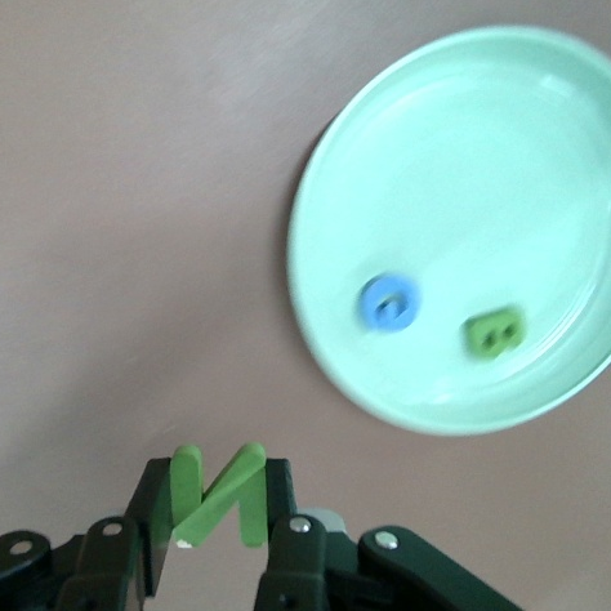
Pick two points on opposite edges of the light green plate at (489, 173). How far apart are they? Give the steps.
Real span ≈ 20.0 cm
Edges: (474, 30), (474, 432)
Apparent span = 432 - 30 = 402 px
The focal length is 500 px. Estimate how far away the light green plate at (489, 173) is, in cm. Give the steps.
Depth = focal length * real span / apparent span = 500 * 20.0 / 402 = 24.9 cm
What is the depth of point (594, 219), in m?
0.267
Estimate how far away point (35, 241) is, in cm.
25.1
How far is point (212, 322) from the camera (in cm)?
26.8
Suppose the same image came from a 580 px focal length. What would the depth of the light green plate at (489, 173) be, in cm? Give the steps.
Depth = focal length * real span / apparent span = 580 * 20.0 / 402 = 28.9 cm
